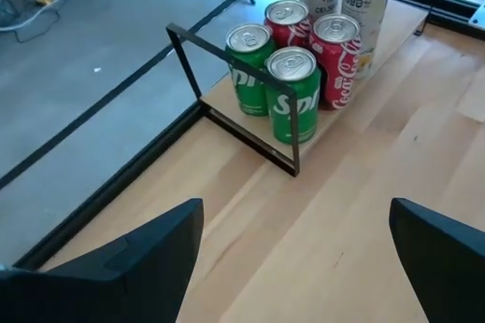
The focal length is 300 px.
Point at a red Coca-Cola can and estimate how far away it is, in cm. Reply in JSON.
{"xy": [335, 44], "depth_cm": 35.0}
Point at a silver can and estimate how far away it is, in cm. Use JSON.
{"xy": [359, 5], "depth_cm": 36.7}
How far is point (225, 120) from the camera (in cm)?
51.9
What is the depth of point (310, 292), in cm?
36.7
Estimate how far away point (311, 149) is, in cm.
47.3
